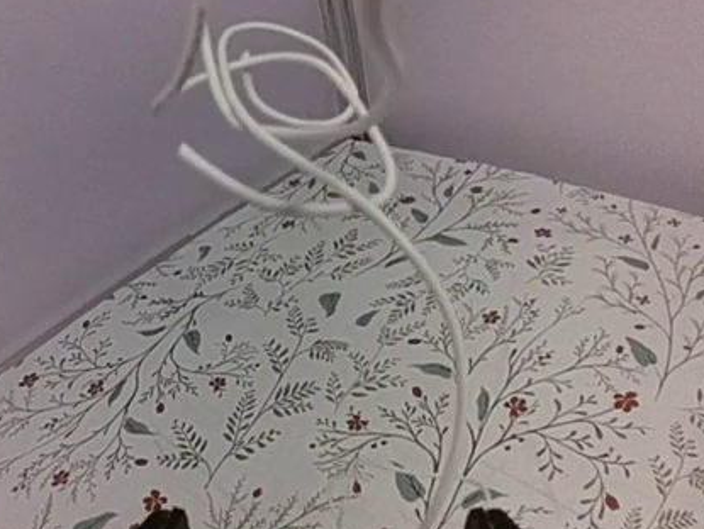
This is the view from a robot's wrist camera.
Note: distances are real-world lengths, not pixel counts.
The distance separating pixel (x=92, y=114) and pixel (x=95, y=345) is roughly 9 in.
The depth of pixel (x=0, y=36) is 16 in.
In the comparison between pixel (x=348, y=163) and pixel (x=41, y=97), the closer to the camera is pixel (x=41, y=97).
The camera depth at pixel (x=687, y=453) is 12 in.
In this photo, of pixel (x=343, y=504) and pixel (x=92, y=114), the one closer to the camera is pixel (x=343, y=504).
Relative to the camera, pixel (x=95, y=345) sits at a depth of 19 in.
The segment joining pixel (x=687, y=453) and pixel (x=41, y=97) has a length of 23 in.
